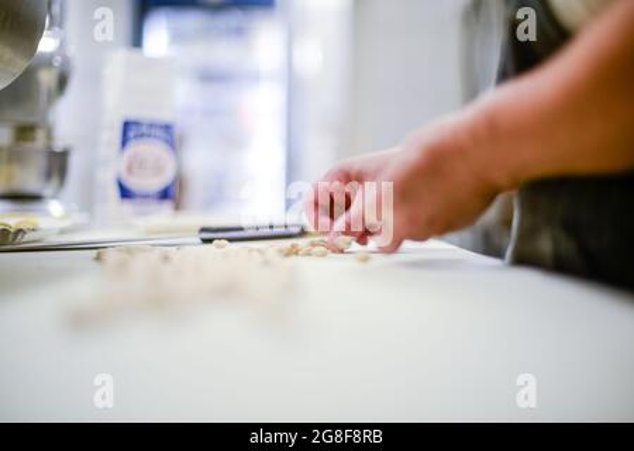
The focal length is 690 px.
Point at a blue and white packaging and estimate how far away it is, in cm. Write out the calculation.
Location: (137, 138)
Opposite edges: (133, 219), (141, 52)
Size in the image = √((141 - 133)² + (219 - 52)²) = 167 px
Real size ≈ 21.5 cm
Depth = focal length · real size / size in the image = 690 · 21.5 / 167 = 88.8 cm
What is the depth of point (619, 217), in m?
0.387
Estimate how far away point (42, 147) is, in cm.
79.2
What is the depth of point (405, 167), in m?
0.430
